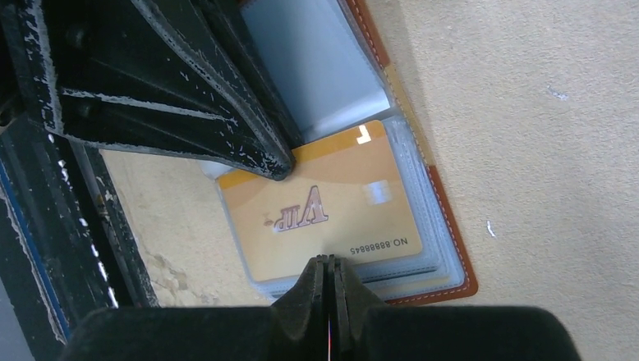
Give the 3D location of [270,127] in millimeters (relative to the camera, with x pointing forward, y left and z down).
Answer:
(132, 18, -19)

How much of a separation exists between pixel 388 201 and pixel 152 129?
9.3 cm

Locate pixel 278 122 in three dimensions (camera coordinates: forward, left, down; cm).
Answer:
(14.0, 1.6, -2.2)

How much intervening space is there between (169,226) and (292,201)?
100 mm

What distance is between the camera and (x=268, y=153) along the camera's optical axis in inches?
5.50

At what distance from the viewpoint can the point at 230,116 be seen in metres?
0.127

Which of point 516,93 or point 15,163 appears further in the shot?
point 15,163

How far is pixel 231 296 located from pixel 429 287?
11.5 cm

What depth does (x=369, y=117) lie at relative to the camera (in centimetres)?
14.0

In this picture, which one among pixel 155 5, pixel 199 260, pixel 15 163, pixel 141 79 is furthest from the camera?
pixel 15 163

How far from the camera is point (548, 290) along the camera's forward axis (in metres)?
0.137

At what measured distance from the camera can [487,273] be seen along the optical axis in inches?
5.74

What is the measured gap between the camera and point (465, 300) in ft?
0.495

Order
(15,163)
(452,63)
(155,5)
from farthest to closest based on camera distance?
(15,163), (452,63), (155,5)

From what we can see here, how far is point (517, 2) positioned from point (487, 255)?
9.8 centimetres

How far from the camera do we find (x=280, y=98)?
145mm

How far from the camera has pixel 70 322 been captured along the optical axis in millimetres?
263

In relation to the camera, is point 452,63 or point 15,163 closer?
point 452,63

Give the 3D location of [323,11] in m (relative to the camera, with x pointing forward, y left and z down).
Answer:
(0.137, -0.002, -0.065)

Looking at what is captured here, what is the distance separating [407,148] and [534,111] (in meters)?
0.049

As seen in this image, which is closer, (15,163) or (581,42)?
(581,42)

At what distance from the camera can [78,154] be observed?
0.239 m

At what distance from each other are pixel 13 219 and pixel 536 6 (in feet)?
1.127
